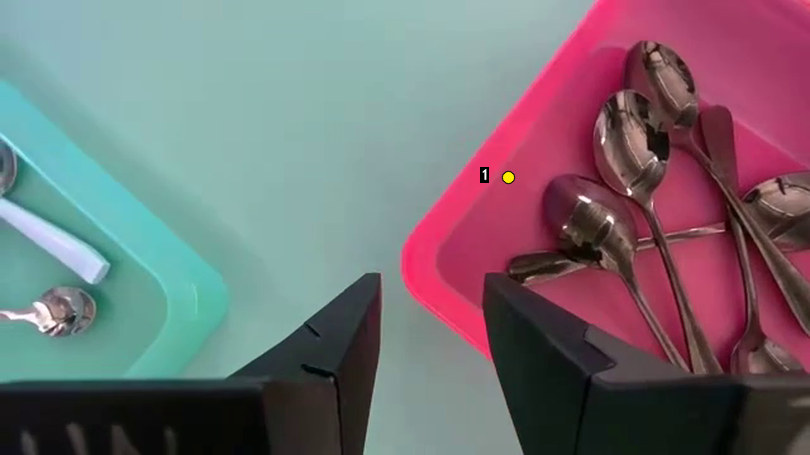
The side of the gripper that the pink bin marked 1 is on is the right.
